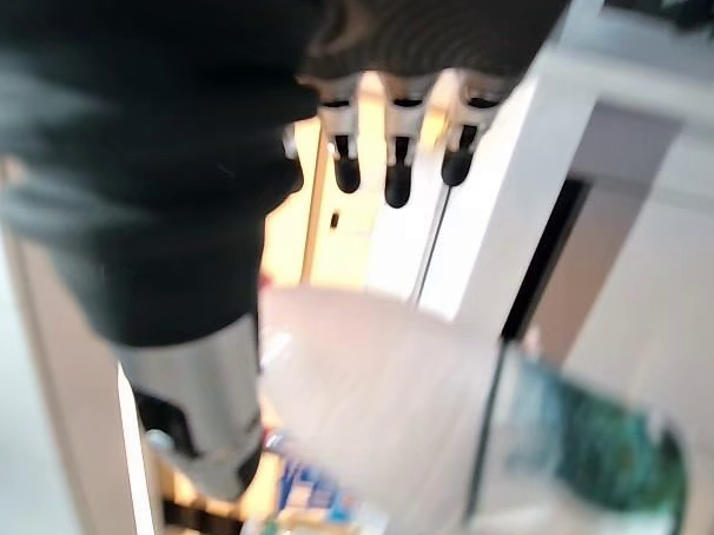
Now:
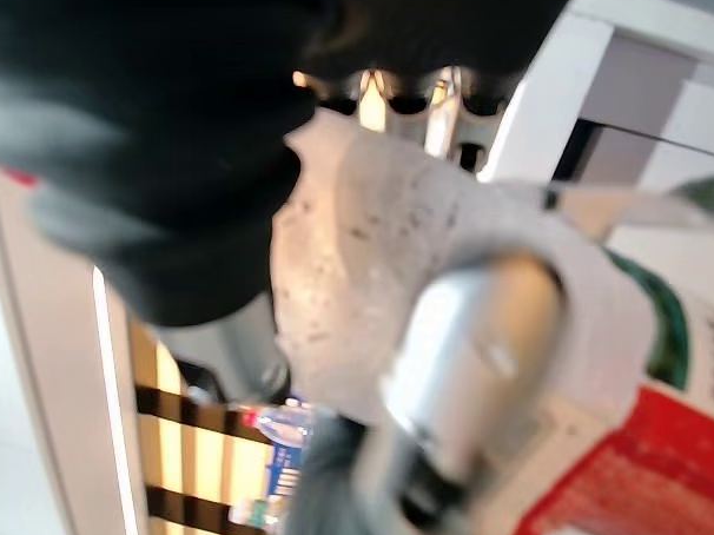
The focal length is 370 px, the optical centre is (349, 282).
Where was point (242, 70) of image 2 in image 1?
on the gripper
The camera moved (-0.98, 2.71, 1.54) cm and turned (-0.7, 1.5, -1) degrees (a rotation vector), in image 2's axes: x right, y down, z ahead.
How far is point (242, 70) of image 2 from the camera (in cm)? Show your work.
Same point in image 1: it moves with the camera, so can't triangulate
Depth by eye ≈ 4.8 cm
